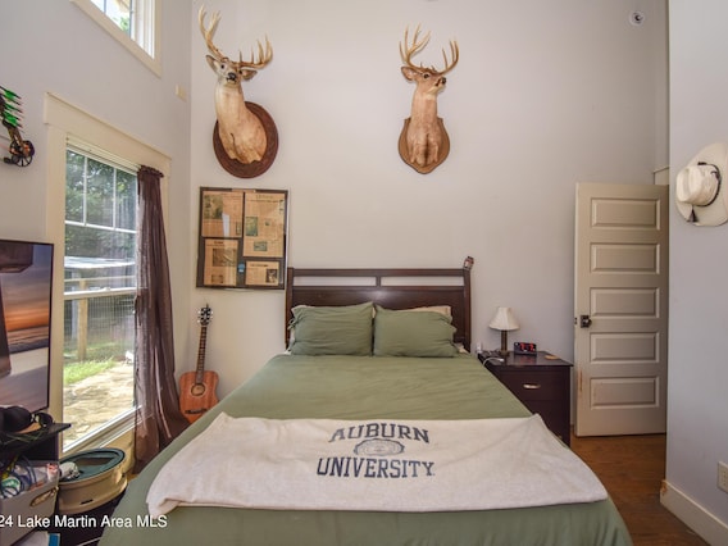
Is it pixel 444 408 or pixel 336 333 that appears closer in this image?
pixel 444 408

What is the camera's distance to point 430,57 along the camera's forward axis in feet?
9.78

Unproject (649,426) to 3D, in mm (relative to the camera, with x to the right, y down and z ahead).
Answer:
(2326, 1246, 2753)

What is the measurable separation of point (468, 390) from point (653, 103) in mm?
3177

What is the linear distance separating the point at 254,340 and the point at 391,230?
1.51 meters

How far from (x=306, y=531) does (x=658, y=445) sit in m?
3.01

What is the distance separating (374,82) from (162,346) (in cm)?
267

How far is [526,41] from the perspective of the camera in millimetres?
2990

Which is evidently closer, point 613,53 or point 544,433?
point 544,433

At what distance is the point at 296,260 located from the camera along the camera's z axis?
119 inches

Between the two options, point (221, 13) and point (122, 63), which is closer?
point (122, 63)

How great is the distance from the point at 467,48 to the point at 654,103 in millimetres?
1748

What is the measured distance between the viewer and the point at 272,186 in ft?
9.91

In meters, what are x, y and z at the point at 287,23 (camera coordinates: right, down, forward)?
(-0.64, -2.13, 3.01)

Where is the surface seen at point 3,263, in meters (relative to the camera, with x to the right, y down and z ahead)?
(-1.50, -0.04, 1.51)

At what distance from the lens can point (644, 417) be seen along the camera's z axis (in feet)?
9.04

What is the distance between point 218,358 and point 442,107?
2.89 metres

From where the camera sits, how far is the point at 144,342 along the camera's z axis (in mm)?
2397

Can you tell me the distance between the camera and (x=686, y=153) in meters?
1.84

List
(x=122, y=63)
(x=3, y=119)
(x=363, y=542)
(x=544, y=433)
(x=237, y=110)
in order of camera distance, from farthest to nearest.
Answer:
(x=237, y=110) > (x=122, y=63) > (x=3, y=119) > (x=544, y=433) > (x=363, y=542)

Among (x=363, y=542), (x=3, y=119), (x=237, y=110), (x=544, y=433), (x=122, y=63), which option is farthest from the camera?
(x=237, y=110)

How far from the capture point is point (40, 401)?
1.69 m

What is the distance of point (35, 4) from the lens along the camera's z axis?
5.52 ft
